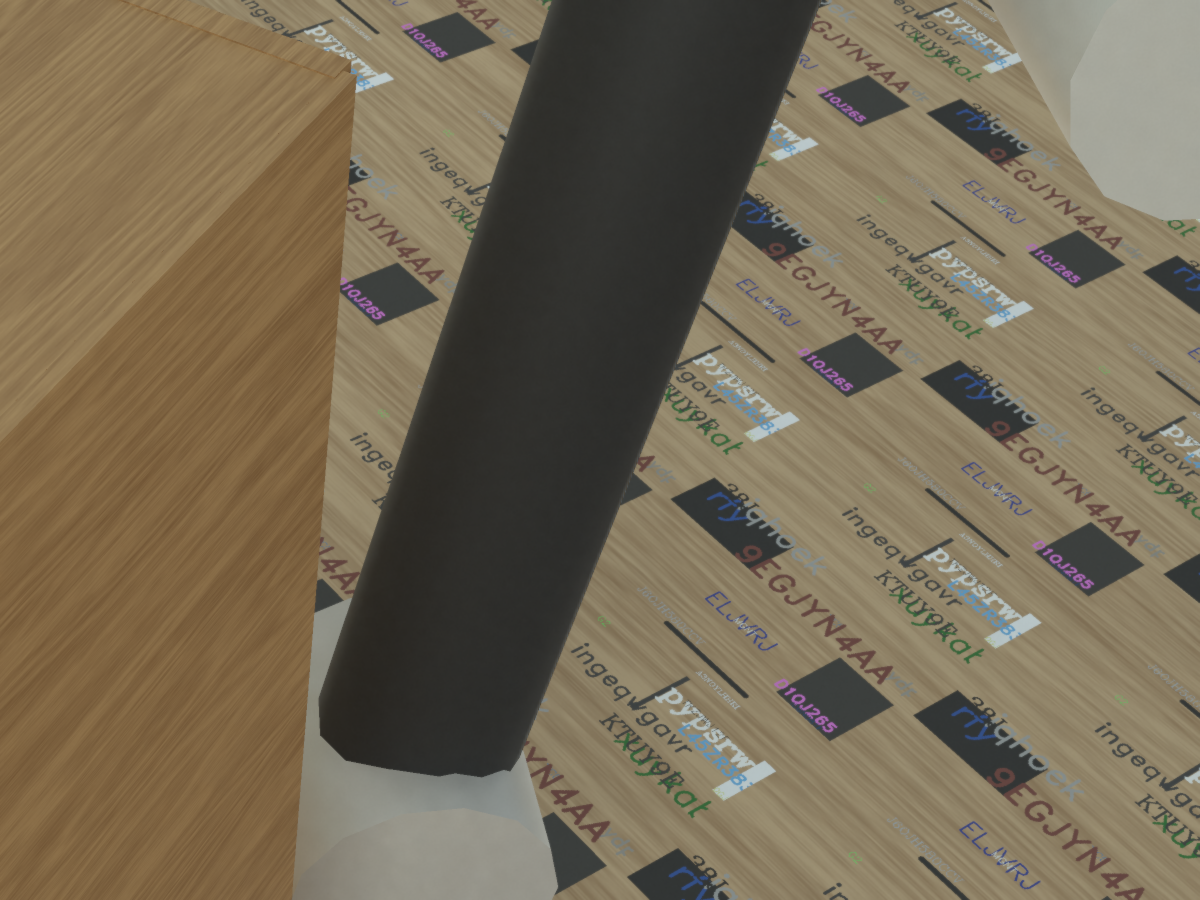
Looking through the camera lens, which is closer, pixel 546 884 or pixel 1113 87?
pixel 1113 87

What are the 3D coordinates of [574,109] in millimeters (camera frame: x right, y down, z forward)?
(-7, -92, 810)

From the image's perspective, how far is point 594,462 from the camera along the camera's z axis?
0.881 m

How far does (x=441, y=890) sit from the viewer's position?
97.3 cm

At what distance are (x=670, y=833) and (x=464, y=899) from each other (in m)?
0.234

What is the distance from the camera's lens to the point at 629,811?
120.7 centimetres

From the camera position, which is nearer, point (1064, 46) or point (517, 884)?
point (1064, 46)

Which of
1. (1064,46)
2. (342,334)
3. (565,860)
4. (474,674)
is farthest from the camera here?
(342,334)

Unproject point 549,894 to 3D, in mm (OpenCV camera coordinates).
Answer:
(-17, 146, 987)

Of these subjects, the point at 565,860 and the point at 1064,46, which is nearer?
the point at 1064,46

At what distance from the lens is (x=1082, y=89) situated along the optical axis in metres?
0.714

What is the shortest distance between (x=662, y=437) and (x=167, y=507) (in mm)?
728

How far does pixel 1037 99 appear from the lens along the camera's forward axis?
1.627 metres

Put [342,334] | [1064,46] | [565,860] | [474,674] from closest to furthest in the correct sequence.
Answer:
[1064,46] < [474,674] < [565,860] < [342,334]

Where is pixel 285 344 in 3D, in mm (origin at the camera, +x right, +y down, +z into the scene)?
(-73, -24, 696)

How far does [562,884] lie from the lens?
3.854 feet

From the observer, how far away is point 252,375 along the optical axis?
684 mm

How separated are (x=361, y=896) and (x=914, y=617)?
1.353ft

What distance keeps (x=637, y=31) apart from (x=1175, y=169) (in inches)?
5.78

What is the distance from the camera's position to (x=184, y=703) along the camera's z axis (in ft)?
2.365

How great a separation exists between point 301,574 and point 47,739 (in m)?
0.130

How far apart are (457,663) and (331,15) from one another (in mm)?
749

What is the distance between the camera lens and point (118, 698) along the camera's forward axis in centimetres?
67.9
